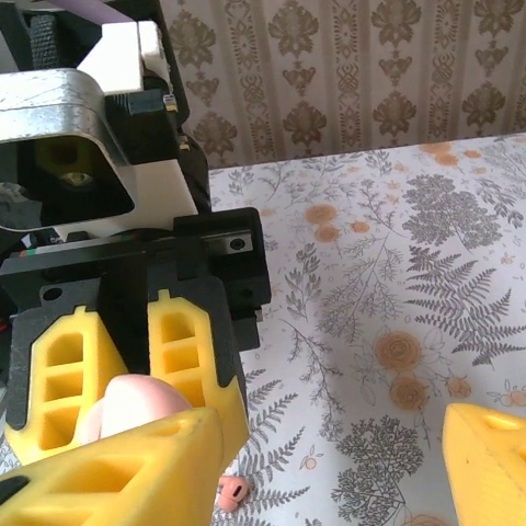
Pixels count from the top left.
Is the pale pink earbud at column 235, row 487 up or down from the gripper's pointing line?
down
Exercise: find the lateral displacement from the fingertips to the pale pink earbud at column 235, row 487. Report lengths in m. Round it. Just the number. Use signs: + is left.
0.06
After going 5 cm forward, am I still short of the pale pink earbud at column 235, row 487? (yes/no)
Yes.
